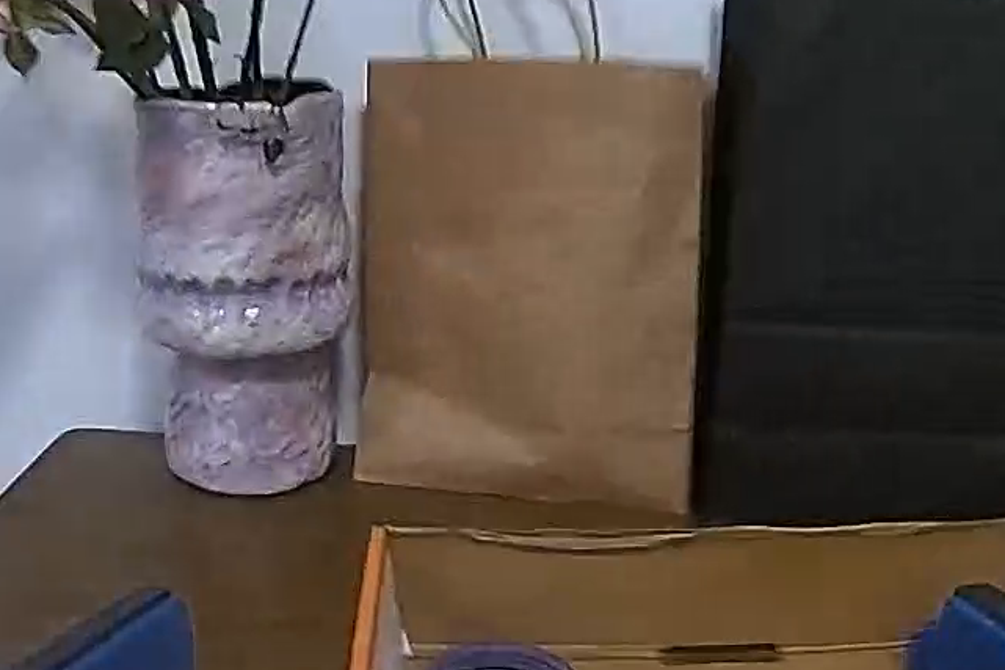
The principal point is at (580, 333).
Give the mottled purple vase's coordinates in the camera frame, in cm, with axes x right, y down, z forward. -18.3, -2.1, 64.7
